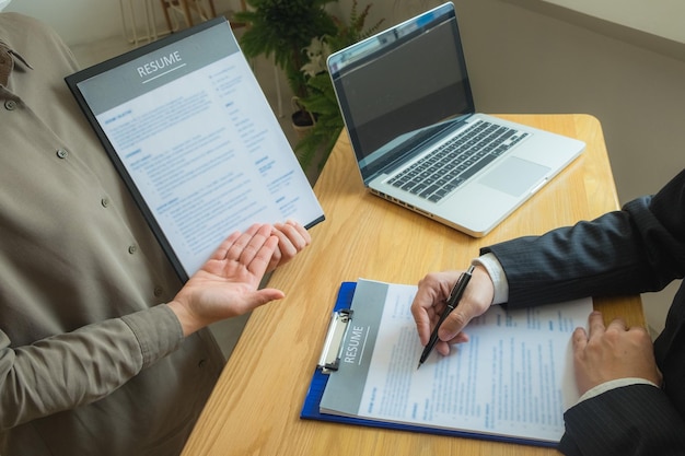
How far apart, point to point, are the black document folder at x=195, y=140 and the blue clipboard at x=383, y=424 (cm)?
About 43.3 cm
What distance separates the laptop keyboard from the camera (cm)?
About 128.8 cm
What is the depth value of the black document folder (cm)?
About 108.1 cm
I need the depth offset of pixel x=571, y=168 relative to the pen at x=448, y=311, please. (in cm)
About 27.1 cm
camera to the blue clipboard at x=383, y=424 distance pls
(in cm)
About 91.2 cm
Estimate the camera's range to the white dress shirt cuff at x=614, y=386. (in cm)
About 89.4 cm
